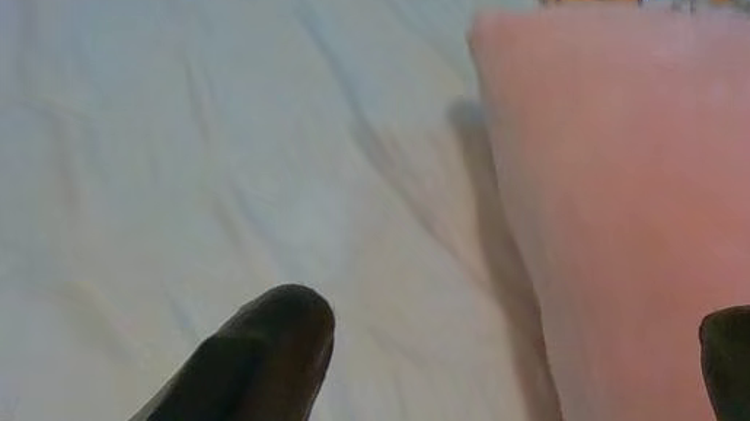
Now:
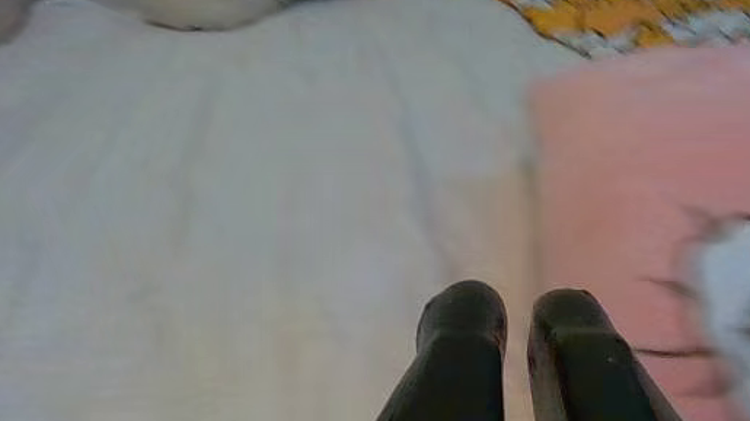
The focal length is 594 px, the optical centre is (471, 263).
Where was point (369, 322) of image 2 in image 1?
[367, 291]
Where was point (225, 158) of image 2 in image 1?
[90, 59]
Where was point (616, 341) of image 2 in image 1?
on the gripper
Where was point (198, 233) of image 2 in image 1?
[97, 178]
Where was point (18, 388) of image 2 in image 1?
out of view
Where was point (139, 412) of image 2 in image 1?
out of view
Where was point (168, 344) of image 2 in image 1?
[119, 346]
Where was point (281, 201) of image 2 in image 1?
[197, 127]
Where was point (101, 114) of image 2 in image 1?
out of view
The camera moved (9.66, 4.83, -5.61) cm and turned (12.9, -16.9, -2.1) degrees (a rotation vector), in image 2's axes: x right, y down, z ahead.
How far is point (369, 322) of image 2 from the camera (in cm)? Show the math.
Match in image 1: (367, 291)
Lens distortion: small
With the camera's turn undone = (367, 291) rotated by (-12.9, 16.9, 2.1) degrees = (540, 428)
Parallax in x = 540 - 369 = 171 px
Pixels from centre = 540 - 471 = 69 px
Depth = (focal length * move right - pixels from centre * move ahead) / parallax = (594 * 9.66 - 69 * (-5.61)) / 171 = (5738.04 - (-387.09)) / 171 = 6125.13 / 171 = 35.8 cm
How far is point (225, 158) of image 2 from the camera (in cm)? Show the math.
Match in image 1: (90, 59)
Lens distortion: small
With the camera's turn undone = (90, 59) rotated by (-12.9, 16.9, 2.1) degrees = (319, 208)
Parallax in x = 319 - 225 = 94 px
Pixels from centre = 319 - 471 = -152 px
Depth = (focal length * move right - pixels from centre * move ahead) / parallax = (594 * 9.66 - (-152) * (-5.61)) / 94 = (5738.04 - 852.72) / 94 = 4885.32 / 94 = 52.0 cm
